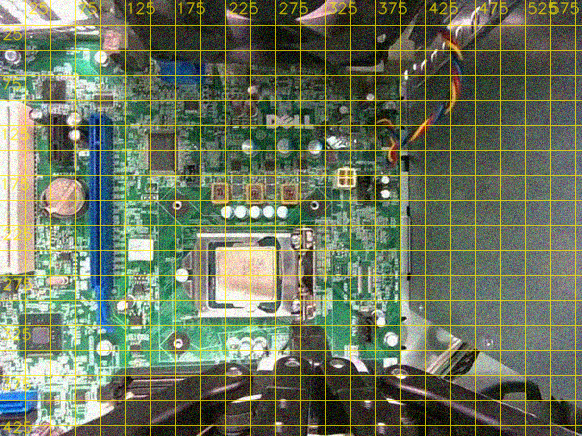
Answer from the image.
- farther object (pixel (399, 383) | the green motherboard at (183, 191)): green motherboard at (183, 191)
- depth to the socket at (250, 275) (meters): 0.193
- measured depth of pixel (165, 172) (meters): 0.195
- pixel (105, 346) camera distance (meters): 0.192
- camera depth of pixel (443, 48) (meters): 0.172
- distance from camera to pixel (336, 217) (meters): 0.204
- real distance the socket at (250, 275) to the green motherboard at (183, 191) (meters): 0.059
